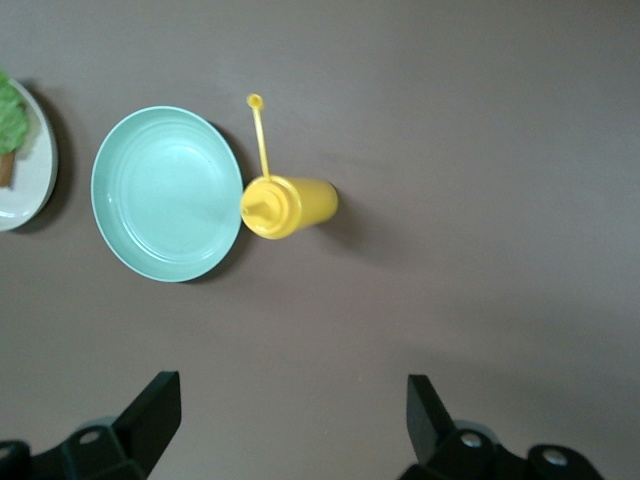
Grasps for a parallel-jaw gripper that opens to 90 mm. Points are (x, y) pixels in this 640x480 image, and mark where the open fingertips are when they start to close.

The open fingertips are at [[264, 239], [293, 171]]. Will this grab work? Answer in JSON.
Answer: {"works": true}

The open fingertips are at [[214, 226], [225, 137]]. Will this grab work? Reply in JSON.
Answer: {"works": false, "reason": "misses"}

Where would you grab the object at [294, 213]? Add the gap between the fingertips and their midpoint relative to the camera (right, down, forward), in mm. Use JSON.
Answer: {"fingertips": [[270, 243], [291, 154]], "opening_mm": 72, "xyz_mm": [-33, -33, 300]}

